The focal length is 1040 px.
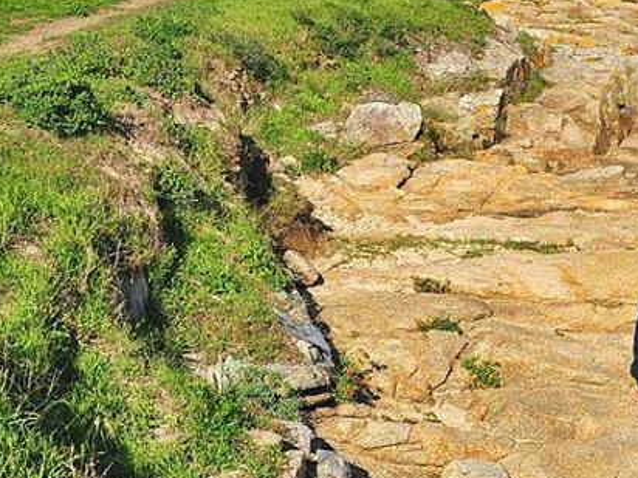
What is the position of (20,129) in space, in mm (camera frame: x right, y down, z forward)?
(-3785, -1393, 12925)

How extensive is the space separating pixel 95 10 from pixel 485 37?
1070 cm

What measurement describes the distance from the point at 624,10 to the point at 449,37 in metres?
16.9

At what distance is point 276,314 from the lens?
11351 millimetres

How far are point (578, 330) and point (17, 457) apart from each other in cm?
900

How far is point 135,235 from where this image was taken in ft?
36.5

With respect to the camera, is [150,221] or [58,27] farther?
[58,27]

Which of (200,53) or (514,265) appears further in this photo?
(200,53)

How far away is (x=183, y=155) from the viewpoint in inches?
594

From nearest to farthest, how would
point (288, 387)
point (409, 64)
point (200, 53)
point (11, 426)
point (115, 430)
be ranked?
point (11, 426), point (115, 430), point (288, 387), point (200, 53), point (409, 64)

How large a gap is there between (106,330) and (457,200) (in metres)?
10.3

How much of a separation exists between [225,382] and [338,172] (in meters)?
10.7

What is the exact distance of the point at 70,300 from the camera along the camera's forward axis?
8.87 m

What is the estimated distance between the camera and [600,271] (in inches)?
553

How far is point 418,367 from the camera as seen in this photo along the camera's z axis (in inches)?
463

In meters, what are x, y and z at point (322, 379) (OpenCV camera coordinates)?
(0.03, 1.40, 10.37)

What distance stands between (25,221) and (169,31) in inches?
469

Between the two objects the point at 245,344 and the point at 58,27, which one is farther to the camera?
the point at 58,27

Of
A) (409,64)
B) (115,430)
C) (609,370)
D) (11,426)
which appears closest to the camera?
(11,426)

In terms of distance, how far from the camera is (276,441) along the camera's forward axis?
814cm

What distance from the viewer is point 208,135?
16.6 meters

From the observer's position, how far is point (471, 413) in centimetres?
1104

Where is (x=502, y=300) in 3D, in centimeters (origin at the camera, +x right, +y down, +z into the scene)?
(238, 81, 1369)
